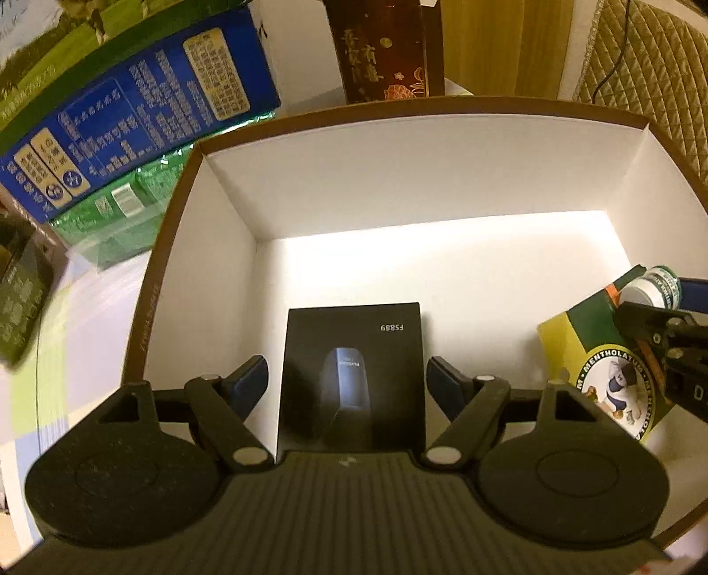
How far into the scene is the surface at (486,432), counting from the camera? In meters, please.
0.068
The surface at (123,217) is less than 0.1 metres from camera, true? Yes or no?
no
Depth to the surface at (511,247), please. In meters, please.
0.248
